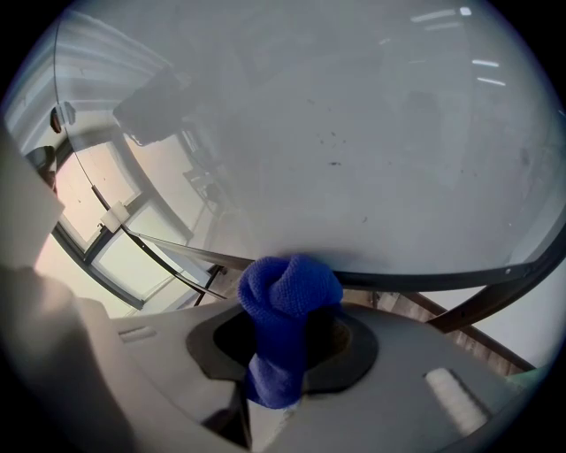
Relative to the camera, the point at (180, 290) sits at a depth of 105.4cm.
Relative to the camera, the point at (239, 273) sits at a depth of 114.8cm.
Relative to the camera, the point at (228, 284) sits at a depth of 109.4cm.
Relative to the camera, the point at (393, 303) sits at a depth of 60.3cm.
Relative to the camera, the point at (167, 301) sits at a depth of 98.4cm.
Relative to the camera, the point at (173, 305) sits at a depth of 97.8cm.
